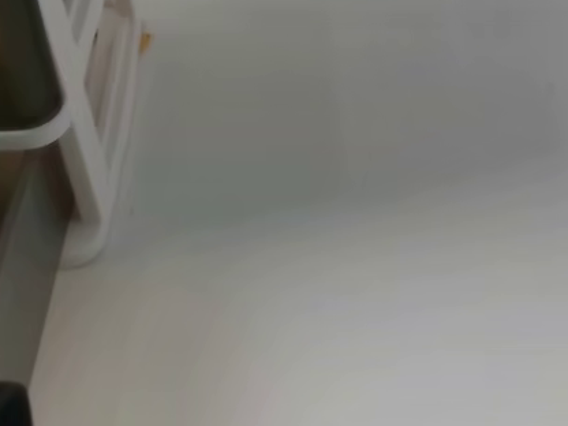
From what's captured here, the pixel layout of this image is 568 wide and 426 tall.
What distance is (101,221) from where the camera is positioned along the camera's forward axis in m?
0.467

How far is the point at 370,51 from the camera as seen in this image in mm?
574

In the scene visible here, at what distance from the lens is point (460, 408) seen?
0.404 meters

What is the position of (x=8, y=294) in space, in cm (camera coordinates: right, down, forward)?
(-12.4, 3.7, 38.5)

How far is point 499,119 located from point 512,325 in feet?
0.511

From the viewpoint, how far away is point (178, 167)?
50.3 centimetres

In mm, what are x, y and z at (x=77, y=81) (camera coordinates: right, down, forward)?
(-101, -65, 412)

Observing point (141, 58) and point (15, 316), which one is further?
point (141, 58)

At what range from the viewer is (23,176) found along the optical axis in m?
0.405

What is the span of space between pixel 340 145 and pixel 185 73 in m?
0.121

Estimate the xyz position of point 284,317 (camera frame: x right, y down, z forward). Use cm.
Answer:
(0.0, 5.5, 43.7)

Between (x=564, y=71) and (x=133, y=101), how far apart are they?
0.291 metres

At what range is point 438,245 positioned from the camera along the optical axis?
0.467 metres

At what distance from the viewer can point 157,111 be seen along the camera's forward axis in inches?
21.02

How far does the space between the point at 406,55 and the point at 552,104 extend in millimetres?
104

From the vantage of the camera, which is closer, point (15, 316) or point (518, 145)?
point (15, 316)

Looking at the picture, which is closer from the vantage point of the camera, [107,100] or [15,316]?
[15,316]

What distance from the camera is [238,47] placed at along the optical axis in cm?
57.5

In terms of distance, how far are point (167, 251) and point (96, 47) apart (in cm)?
16.3

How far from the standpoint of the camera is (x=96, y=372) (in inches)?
16.40

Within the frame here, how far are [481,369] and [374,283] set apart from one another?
0.236 ft
